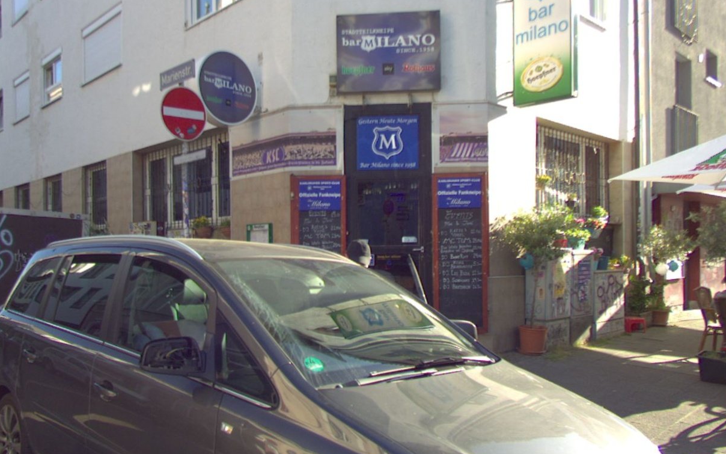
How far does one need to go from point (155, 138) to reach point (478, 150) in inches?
226

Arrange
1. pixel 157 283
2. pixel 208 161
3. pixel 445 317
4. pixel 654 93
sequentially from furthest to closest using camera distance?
pixel 208 161
pixel 654 93
pixel 157 283
pixel 445 317

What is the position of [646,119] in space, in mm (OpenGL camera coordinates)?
(5362, 1979, -12393)

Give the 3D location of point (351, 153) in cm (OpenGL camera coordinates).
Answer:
(-16, 96, -810)

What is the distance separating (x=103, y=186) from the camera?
517 inches

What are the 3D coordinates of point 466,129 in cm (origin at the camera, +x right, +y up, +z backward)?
(133, 124, -817)

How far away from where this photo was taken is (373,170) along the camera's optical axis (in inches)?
319

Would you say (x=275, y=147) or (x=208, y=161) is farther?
(x=208, y=161)

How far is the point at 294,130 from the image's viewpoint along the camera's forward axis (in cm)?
806

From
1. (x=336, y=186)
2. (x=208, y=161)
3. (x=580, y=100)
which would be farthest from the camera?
(x=208, y=161)

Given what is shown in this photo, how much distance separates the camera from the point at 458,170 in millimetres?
8135

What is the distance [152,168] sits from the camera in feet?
37.5

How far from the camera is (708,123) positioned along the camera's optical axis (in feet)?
51.8

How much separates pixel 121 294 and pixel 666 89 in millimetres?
13449

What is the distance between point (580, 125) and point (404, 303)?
26.4ft

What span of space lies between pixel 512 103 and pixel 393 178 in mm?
2028

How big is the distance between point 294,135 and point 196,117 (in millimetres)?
1625

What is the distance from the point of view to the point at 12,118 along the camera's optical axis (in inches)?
647

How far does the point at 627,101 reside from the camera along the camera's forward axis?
11931mm

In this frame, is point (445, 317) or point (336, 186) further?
point (336, 186)

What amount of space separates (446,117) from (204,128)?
3211mm

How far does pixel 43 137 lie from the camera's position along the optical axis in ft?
47.7
